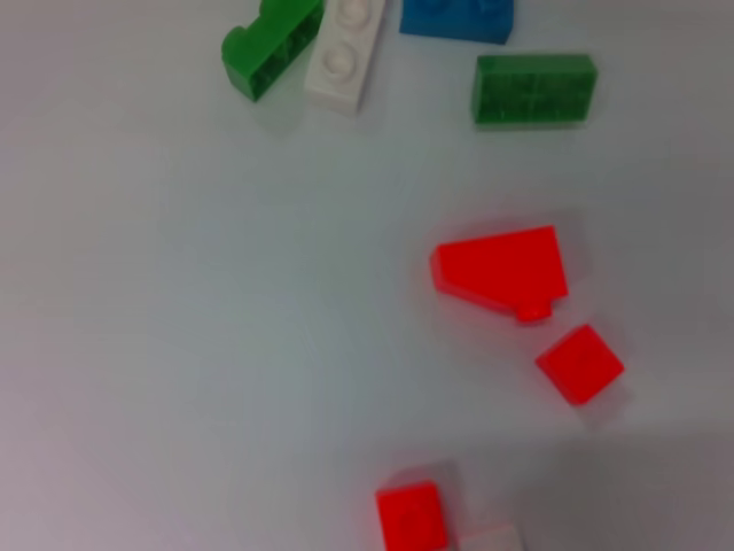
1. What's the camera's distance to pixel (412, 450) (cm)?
About 18.5 cm
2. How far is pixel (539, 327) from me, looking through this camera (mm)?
About 192 mm
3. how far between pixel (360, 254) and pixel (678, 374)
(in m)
About 0.093 m
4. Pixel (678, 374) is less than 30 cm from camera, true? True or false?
True
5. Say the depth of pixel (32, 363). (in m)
About 0.184 m
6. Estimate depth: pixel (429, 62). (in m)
About 0.204 m
